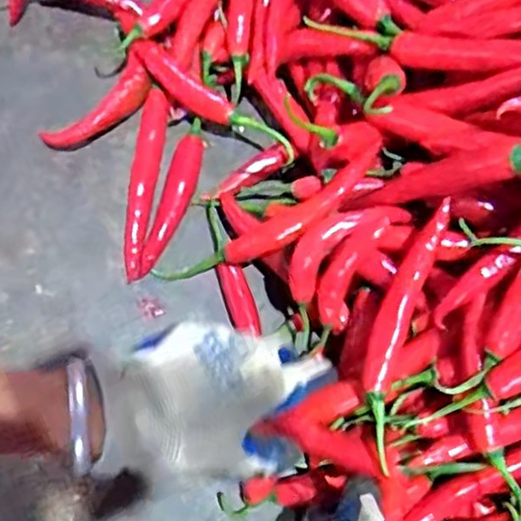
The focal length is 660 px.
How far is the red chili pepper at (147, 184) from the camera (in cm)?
46.2
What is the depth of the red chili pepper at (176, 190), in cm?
46.0
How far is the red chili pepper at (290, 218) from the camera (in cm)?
42.7
